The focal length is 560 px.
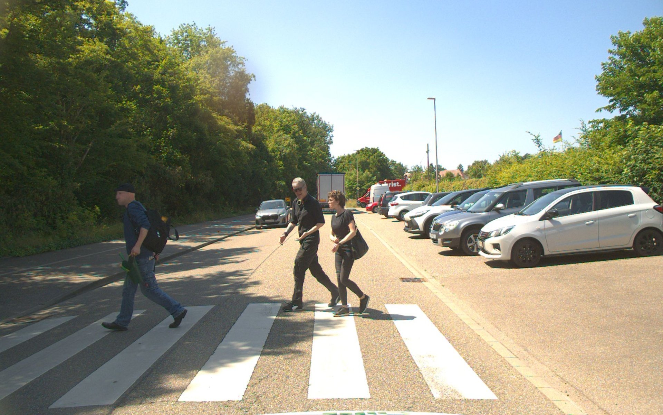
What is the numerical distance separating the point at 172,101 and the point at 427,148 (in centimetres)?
4816

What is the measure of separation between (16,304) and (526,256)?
956 cm

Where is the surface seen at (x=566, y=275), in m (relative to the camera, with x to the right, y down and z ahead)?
(4.04, 1.19, 9.81)

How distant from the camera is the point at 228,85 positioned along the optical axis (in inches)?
2429

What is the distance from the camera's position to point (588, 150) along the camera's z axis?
763 inches

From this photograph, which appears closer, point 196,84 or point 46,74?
point 46,74

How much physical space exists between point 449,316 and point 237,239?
55.7 ft

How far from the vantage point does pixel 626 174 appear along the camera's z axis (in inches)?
593

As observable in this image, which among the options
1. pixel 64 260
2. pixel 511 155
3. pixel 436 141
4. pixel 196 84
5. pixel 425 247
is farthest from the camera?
pixel 196 84

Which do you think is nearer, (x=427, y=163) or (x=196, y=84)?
(x=196, y=84)

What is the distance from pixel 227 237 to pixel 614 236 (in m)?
17.5

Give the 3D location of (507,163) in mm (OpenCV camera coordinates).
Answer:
(9381, -2150, 30623)

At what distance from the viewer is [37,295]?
33.0ft

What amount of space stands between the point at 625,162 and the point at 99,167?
80.2ft

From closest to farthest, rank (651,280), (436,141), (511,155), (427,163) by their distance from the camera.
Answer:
(651,280)
(511,155)
(436,141)
(427,163)

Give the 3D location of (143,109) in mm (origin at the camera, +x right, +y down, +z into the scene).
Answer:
(-13674, -6331, 39303)

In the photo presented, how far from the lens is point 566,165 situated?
20.5m

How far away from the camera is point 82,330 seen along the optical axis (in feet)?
23.6

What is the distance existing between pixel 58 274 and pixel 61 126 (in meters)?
13.2

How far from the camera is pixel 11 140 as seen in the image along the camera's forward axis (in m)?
18.6

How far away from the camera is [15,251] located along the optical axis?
1641 centimetres

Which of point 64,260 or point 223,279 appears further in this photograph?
point 64,260

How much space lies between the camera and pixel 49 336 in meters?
7.02
